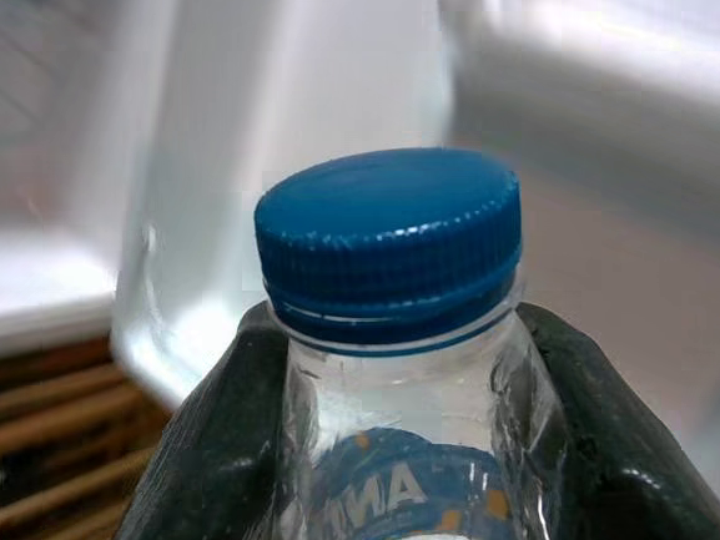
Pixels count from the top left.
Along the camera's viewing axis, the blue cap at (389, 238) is 0.054 m out.
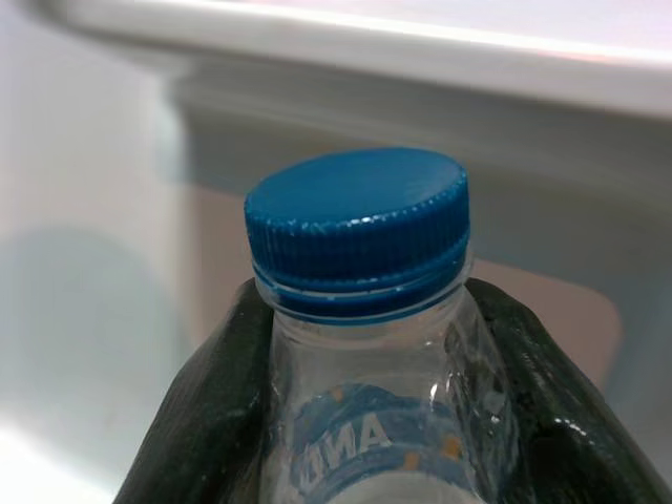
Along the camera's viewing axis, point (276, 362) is 0.065 m out.
